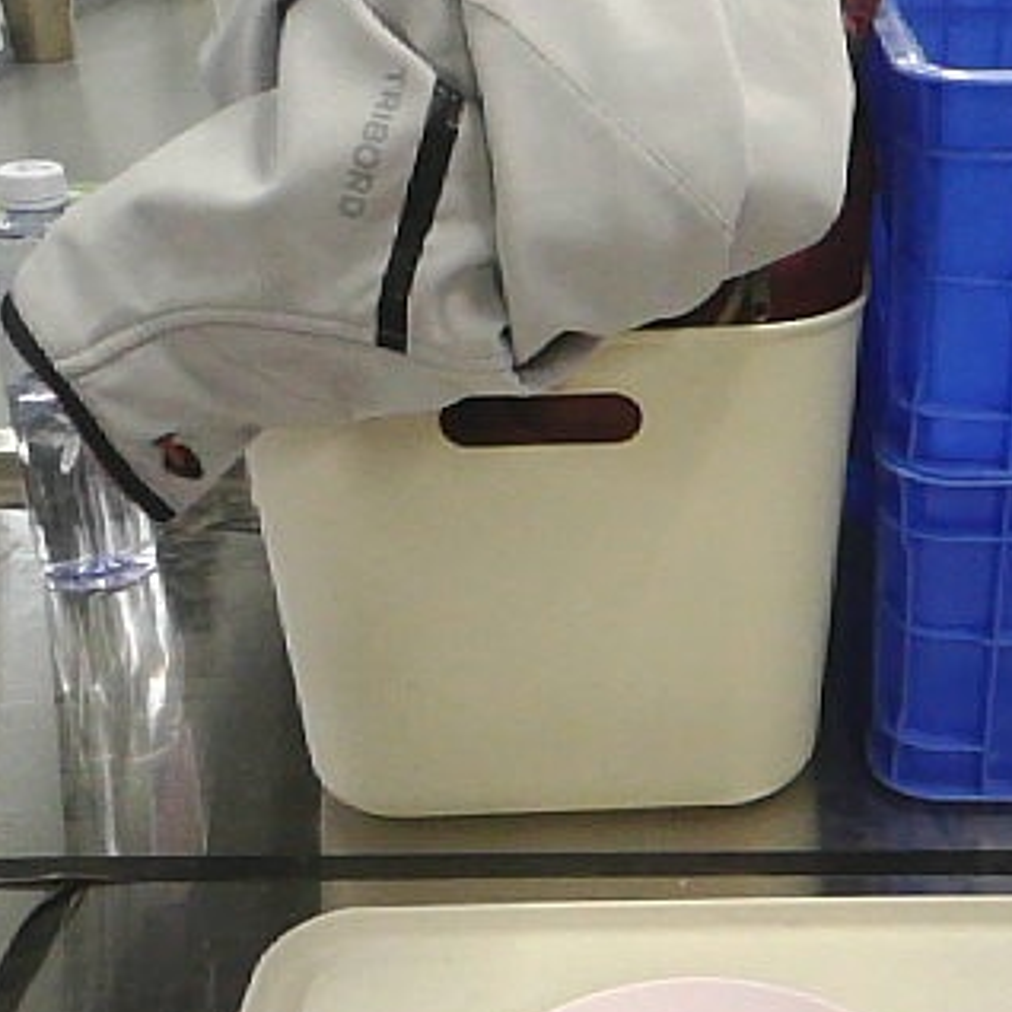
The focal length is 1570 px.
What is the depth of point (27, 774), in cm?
72.9
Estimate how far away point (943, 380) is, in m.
0.616
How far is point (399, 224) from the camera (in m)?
0.474
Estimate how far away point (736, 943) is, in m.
0.618
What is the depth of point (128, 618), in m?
0.861
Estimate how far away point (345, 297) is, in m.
0.479
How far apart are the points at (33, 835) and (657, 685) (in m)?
0.287
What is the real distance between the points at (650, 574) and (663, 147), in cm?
20.1
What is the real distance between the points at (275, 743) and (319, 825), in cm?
6.8
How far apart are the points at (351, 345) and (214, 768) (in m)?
0.329
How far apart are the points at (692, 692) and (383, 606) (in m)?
0.132
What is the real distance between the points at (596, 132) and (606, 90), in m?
0.014
